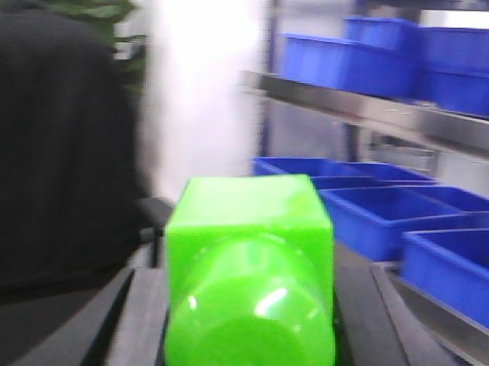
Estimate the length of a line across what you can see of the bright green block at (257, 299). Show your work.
Physical size ~ 2.7 cm
Endpoints: (170, 299), (333, 299)
Size in the image = 333 - 170 = 163 px
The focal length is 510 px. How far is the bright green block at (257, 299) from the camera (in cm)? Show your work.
Distance = focal length * physical size / size in the image = 510 * 2.7 / 163 = 8.4 cm
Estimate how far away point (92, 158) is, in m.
1.279
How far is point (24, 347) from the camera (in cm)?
111.4
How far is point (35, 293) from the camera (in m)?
1.247
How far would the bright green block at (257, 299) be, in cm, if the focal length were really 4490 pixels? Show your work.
Distance = focal length * physical size / size in the image = 4490 * 2.7 / 163 = 74.4 cm
